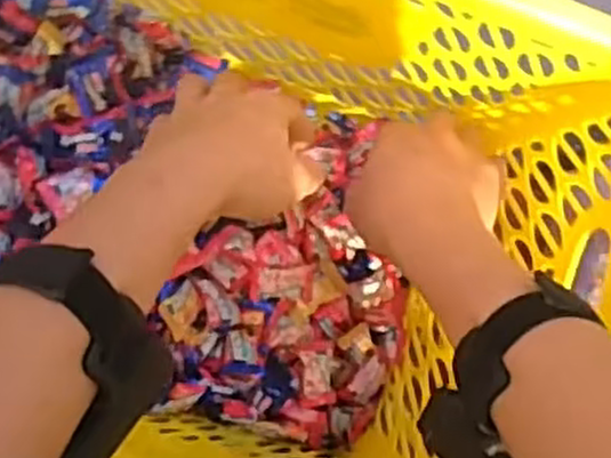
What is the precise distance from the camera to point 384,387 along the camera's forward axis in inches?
25.01

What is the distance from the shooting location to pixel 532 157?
56.7cm

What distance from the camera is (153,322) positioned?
0.563 metres

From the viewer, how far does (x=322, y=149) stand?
0.637m

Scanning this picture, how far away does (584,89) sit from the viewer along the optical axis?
52.4cm

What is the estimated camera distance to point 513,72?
531 mm

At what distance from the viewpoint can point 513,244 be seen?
56.5cm

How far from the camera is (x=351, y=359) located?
62.8cm

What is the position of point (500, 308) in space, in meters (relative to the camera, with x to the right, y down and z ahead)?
(0.089, 0.036, 0.414)

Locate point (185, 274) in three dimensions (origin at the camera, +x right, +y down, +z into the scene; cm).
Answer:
(-7.9, 2.9, 57.3)

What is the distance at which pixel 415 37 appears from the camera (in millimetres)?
522

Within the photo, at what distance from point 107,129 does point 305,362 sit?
0.206m

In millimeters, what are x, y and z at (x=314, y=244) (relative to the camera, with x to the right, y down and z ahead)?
(6, 10, 630)
